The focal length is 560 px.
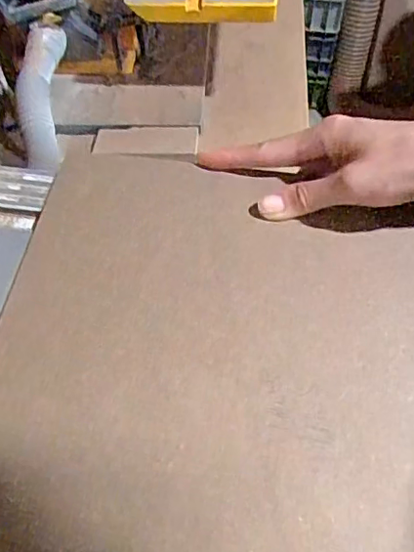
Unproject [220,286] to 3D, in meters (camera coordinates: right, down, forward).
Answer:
(0.008, 0.006, 0.331)

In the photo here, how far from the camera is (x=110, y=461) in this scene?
0.905 ft

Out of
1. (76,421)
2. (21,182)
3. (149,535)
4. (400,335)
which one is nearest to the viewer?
(149,535)

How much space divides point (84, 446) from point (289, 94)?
22.05 inches

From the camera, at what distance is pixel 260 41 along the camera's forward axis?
2.303 ft

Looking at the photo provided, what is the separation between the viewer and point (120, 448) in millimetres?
279

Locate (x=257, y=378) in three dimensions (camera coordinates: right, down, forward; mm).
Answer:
(27, 55, 300)

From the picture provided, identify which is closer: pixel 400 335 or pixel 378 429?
pixel 378 429

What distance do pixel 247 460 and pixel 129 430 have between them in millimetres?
61

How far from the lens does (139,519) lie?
0.26 meters

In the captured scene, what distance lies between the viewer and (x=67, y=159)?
1.254 ft

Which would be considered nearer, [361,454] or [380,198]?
[361,454]

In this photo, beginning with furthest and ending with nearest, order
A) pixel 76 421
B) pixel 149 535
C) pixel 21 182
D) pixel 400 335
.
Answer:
1. pixel 21 182
2. pixel 400 335
3. pixel 76 421
4. pixel 149 535

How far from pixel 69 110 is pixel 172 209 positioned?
358 millimetres

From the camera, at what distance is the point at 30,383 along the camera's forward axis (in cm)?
29.7

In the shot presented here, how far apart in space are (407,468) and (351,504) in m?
0.03

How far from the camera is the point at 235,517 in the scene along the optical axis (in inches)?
10.34

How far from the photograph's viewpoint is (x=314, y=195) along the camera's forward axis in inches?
13.54

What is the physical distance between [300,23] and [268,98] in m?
0.11

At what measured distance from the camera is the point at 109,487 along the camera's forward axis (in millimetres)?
269

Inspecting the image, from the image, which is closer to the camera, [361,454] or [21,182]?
[361,454]

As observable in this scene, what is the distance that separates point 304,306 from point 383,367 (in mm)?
54

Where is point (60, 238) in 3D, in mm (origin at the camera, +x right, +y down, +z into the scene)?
(-94, -24, 351)
